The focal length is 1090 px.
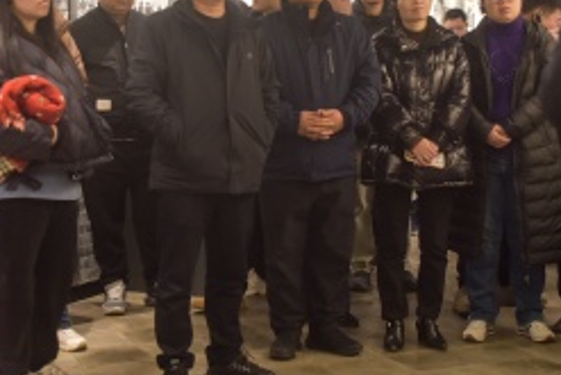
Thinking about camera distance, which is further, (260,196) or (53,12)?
(260,196)

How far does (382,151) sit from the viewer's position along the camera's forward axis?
4.82 meters

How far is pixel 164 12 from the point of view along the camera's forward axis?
4.06 metres

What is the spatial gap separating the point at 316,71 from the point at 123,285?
200 centimetres

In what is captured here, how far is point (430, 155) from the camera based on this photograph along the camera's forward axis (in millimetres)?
4673

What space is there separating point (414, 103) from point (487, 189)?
0.62m

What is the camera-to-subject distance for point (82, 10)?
21.5ft

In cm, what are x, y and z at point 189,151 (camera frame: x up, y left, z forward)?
(13, 33, 400)

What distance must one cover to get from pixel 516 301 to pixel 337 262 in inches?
41.5

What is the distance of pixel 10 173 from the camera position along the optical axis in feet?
11.9

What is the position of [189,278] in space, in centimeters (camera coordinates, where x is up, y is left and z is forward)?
(-34, 34, 407)

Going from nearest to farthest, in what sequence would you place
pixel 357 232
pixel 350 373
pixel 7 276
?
pixel 7 276 < pixel 350 373 < pixel 357 232

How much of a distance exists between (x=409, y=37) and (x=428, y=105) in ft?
1.07

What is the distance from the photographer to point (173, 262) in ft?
13.3

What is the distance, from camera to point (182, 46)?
4052mm

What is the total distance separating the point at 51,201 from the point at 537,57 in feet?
7.73

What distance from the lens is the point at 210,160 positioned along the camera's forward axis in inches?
158

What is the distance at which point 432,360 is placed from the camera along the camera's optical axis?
4712 mm

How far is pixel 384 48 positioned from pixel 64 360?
196 centimetres

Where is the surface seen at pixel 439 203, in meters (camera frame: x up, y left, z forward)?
(-0.07, -0.70, 4.81)

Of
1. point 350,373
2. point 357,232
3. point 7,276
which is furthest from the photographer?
point 357,232

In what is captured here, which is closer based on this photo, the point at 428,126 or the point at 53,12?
the point at 53,12

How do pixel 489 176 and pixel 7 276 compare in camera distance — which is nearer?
pixel 7 276
